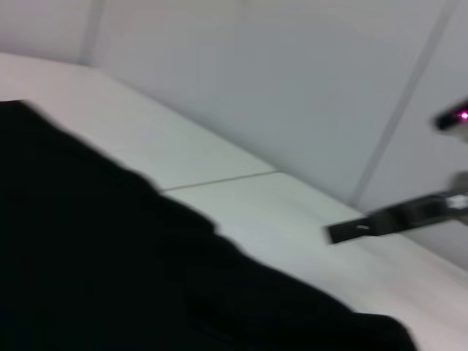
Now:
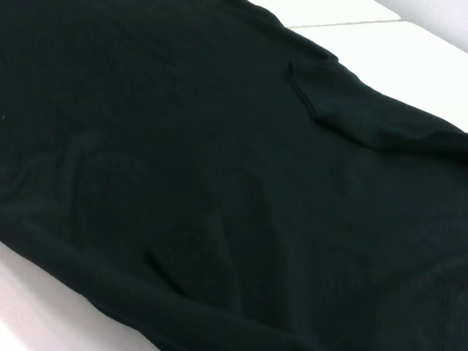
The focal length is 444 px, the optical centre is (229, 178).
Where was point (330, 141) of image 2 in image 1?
[216, 335]
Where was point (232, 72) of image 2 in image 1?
[104, 252]
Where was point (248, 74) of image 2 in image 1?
[122, 253]
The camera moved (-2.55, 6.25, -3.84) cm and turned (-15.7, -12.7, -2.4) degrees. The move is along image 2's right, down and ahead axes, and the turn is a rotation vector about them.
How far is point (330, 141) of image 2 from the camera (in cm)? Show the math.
Match in image 1: (216, 335)
Lens distortion: small
Without the rotation = (216, 335) rotated by (15.7, 12.7, 2.4) degrees = (310, 210)
Disparity in y = 210 - 141 = 69 px
Pixels from centre = 210 - 178 = 32 px
Depth = (focal length · move down - pixels from centre · move ahead) / disparity = (444 · 6.25 - 32 · (-3.84)) / 69 = (2775 - (-122.88)) / 69 = 2897.88 / 69 = 42.0 cm
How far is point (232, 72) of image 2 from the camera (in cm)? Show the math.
Match in image 1: (104, 252)
Lens distortion: small
Without the rotation = (104, 252) rotated by (15.7, 12.7, 2.4) degrees = (206, 126)
Disparity in y = 126 - 72 = 54 px
Pixels from centre = 126 - 178 = -52 px
Depth = (focal length · move down - pixels from centre · move ahead) / disparity = (444 · 6.25 - (-52) · (-3.84)) / 54 = (2775 - 199.68) / 54 = 2575.32 / 54 = 47.7 cm
